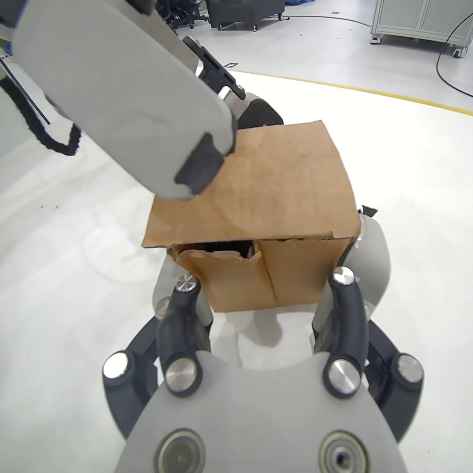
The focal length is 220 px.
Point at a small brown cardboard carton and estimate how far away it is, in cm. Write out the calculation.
Location: (264, 237)
Edges: (146, 232), (355, 206)
Size in pixels = sqrt((355 - 146)**2 + (232 - 206)**2) = 211 px
Actual size ~ 7.9 cm
Depth = focal length * actual size / size in pixels = 220 * 7.9 / 211 = 8.2 cm
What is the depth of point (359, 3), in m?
3.176
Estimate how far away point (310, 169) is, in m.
0.091
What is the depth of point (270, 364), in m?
0.128
